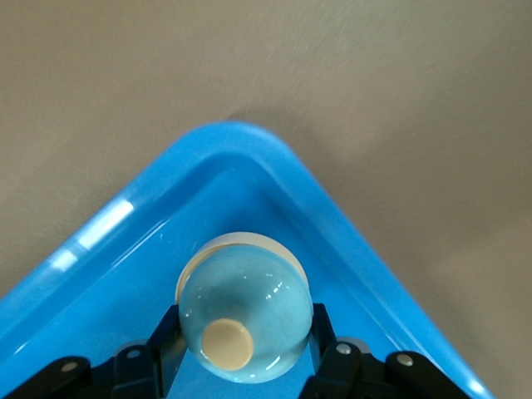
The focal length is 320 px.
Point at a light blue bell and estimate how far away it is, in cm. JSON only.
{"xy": [246, 307], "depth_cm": 12.2}
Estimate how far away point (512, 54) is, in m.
0.166
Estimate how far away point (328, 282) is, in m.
0.187
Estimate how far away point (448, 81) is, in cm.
16.8
